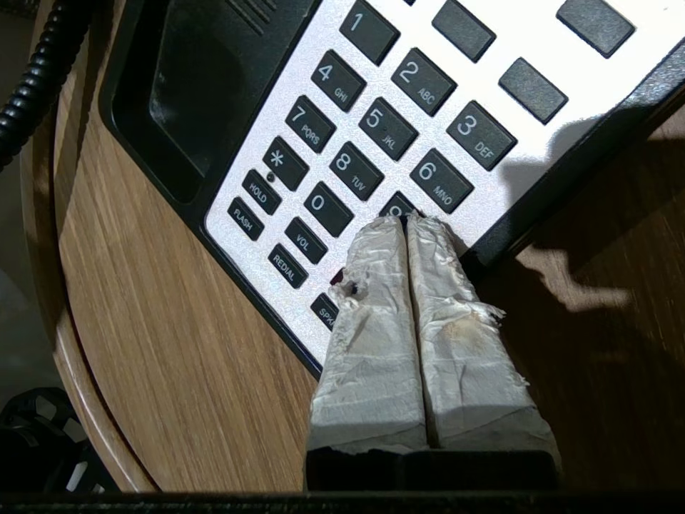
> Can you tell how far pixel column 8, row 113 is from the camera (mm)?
Approximately 201 mm
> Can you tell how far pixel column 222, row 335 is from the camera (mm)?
Approximately 210 mm
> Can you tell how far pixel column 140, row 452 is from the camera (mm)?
Approximately 256 mm
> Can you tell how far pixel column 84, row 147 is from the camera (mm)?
Approximately 230 mm
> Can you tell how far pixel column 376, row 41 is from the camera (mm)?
Approximately 115 mm
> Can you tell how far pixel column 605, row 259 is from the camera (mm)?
Approximately 133 mm
